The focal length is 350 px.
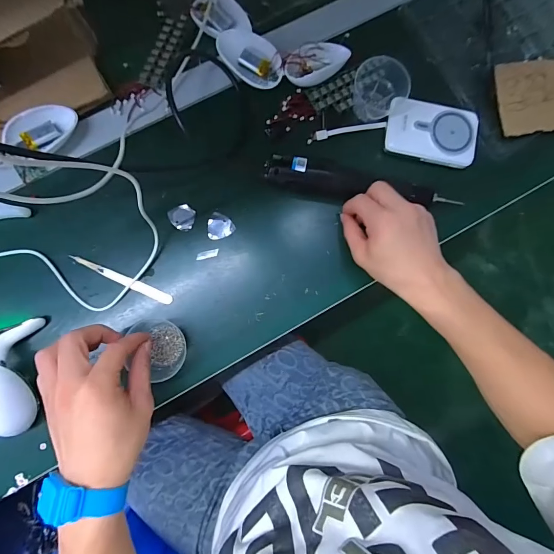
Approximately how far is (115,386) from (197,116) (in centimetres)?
31.4

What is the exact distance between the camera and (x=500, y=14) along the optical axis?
1.536ft

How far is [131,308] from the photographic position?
1.349 feet

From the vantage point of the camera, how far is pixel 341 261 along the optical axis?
0.429m

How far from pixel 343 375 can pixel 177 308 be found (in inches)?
11.40

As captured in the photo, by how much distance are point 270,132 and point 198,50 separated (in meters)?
0.127

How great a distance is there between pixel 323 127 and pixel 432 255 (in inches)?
8.24

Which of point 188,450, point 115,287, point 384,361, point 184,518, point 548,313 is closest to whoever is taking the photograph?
point 115,287

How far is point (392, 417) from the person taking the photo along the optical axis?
0.490 m

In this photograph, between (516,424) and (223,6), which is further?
(223,6)

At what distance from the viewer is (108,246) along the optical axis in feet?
1.327

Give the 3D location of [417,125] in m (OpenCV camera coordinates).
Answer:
(0.172, -0.185, 0.433)

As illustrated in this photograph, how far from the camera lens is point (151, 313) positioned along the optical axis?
414mm

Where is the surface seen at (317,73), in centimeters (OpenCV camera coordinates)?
(4.9, -24.2, 42.2)

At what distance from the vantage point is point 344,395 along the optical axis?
1.756 feet

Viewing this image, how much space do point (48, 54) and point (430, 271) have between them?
511 mm

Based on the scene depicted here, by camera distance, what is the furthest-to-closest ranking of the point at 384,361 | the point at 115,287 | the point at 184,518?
the point at 384,361 → the point at 184,518 → the point at 115,287

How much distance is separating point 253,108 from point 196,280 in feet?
0.722

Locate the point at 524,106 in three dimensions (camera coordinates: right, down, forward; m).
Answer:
(0.321, -0.221, 0.459)

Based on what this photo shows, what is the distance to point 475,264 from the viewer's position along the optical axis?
1299 mm

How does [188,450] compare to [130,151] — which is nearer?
[130,151]

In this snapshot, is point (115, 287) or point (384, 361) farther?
point (384, 361)

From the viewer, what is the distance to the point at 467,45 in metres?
0.465
